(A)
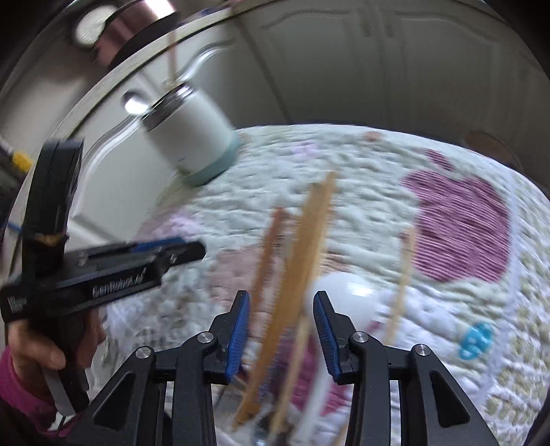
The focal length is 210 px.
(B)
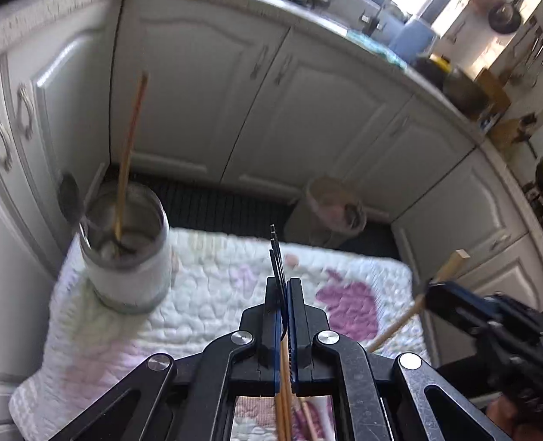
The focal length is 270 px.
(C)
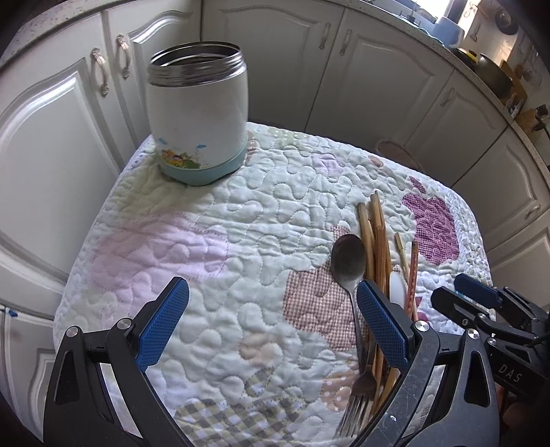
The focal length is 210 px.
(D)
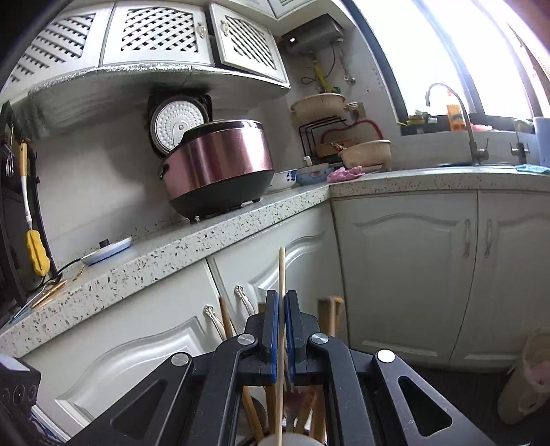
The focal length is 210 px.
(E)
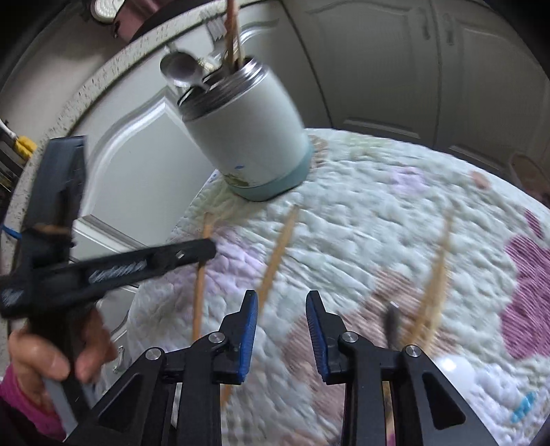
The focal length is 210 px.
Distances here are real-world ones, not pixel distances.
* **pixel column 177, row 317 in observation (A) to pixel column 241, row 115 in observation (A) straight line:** 68.6 centimeters
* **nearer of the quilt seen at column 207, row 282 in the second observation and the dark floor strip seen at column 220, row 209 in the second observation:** the quilt
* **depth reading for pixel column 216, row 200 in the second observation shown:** 106.0 centimeters
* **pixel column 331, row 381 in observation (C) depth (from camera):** 13.8 centimeters
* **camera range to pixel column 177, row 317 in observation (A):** 19.7 centimeters
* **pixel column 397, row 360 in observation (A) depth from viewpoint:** 6.2 centimeters
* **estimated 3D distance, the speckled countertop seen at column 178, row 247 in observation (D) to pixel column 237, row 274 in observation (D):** 13.7 centimeters
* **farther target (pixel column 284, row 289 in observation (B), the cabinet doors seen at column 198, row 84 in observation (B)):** the cabinet doors seen at column 198, row 84 in observation (B)
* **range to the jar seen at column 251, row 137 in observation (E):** 15.4 centimeters
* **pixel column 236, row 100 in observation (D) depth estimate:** 77.1 centimeters
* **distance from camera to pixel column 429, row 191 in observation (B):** 112.0 centimeters
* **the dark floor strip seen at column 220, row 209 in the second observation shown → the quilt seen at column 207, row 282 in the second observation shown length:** 72.7 centimeters
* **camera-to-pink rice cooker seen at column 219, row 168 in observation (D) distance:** 42.7 centimeters
